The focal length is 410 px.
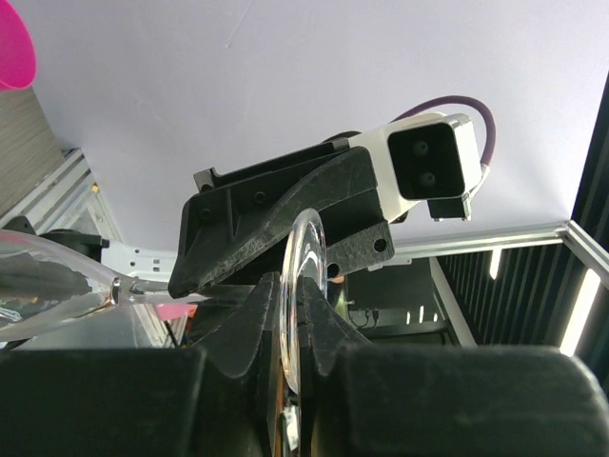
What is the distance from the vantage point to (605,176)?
7.413ft

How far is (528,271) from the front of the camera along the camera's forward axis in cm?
330.2

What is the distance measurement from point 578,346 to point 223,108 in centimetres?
303.9

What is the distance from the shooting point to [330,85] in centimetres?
68.1

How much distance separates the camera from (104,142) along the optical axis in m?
0.727

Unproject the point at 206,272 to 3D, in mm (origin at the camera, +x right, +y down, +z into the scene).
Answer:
(-40, 18, 166)

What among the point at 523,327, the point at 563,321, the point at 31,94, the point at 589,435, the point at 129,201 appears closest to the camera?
the point at 589,435

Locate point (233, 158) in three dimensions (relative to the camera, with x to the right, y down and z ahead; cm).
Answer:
(-13.0, -12.8, 75.0)

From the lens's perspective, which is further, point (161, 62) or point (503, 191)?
point (503, 191)

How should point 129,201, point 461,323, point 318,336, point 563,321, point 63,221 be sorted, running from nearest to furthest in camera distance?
point 318,336
point 63,221
point 129,201
point 563,321
point 461,323

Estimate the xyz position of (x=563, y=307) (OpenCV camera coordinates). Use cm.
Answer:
(184.1, 55.8, 295.1)

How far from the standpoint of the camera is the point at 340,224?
0.227 m

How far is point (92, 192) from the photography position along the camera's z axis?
2.495 ft

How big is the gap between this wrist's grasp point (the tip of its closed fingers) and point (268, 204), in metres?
0.074

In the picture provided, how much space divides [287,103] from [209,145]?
16.0cm

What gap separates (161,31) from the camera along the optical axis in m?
0.628

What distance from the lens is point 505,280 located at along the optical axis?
3.658 metres

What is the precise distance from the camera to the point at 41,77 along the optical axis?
2.152ft

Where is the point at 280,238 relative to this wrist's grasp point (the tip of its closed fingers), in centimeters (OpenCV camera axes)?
(-0.4, -1.4, 4.1)

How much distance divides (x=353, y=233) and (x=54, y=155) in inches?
24.85

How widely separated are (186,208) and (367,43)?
0.540 meters

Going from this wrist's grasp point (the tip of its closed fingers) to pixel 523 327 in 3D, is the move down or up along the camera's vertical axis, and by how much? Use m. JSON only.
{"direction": "down", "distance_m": 0.817}

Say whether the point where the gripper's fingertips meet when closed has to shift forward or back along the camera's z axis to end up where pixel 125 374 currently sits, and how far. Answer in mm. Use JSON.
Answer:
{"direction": "back", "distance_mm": 116}

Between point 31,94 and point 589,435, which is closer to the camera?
point 589,435

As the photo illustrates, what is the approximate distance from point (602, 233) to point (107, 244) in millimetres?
2692

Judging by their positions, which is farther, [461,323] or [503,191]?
[461,323]

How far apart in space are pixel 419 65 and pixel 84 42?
0.533 metres
